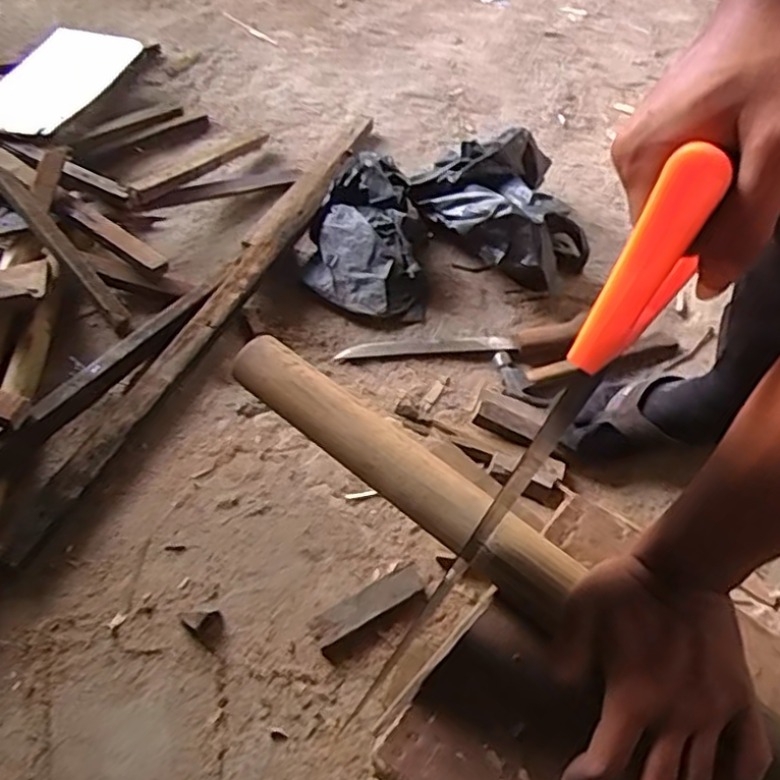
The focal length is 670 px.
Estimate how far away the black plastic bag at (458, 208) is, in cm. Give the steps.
Edges: (301, 278), (585, 234)
Actual size ≈ 41.7 cm
Apparent size = √((585 - 301)² + (278 - 234)²) = 287 px
Distance = focal length × actual size / apparent size = 670 × 41.7 / 287 = 97.3 cm
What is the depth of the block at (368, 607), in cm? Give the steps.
Edges: (313, 637), (419, 573)
Actual size ≈ 12.1 cm
Apparent size = √((419 - 313)² + (637 - 573)²) = 124 px
Distance = focal length × actual size / apparent size = 670 × 12.1 / 124 = 65.4 cm
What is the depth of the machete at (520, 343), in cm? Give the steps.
Edges: (333, 359), (581, 326)
Actual size ≈ 33.2 cm
Apparent size = √((581 - 333)² + (359 - 326)²) = 250 px
Distance = focal length × actual size / apparent size = 670 × 33.2 / 250 = 89.0 cm
